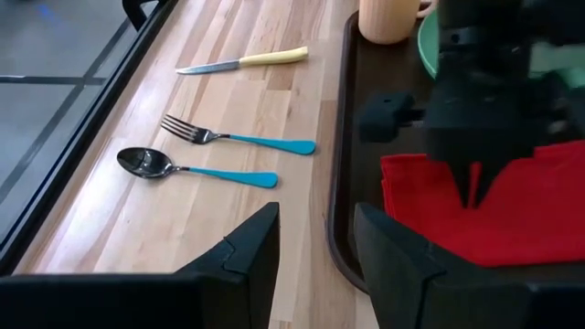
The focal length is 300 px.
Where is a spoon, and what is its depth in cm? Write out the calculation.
Position in the image: (144, 163)
Endpoints: (117, 159), (277, 179)
Size in the image = sqrt((277 - 117)^2 + (179 - 159)^2) = 161 px
Real size ≈ 19.6 cm
Distance from the camera = focal length * real size / size in the image = 300 * 19.6 / 161 = 36.5 cm
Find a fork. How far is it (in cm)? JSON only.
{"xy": [197, 135], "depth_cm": 39.1}
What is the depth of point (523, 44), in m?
0.180
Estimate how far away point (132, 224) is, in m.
0.334
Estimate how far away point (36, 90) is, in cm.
187.3
